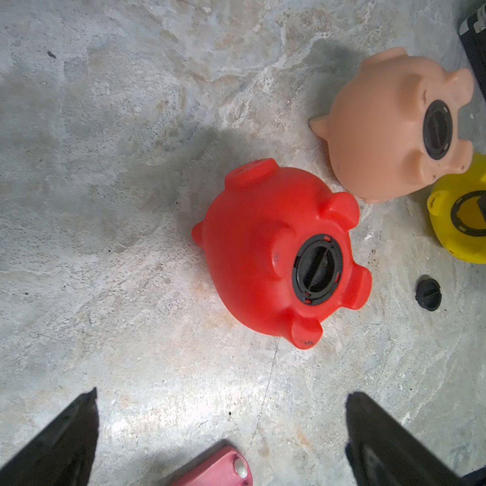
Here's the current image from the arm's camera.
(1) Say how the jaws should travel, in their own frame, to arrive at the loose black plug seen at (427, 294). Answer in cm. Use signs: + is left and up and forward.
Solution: -25.4, -11.0, 21.2
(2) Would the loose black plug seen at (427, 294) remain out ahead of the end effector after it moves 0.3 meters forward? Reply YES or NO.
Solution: NO
